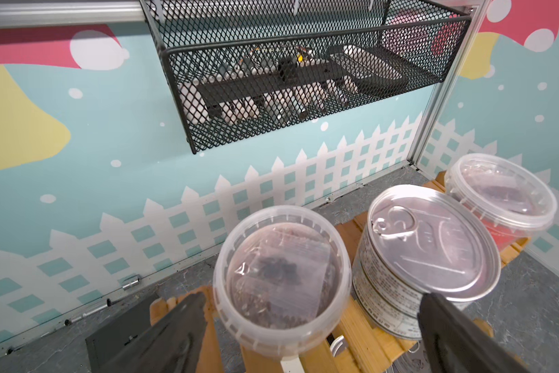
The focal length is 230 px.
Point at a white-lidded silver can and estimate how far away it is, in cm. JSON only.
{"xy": [426, 249], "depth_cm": 13.1}
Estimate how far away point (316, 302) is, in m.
0.112
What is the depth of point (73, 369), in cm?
34.4
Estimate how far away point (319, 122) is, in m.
0.506
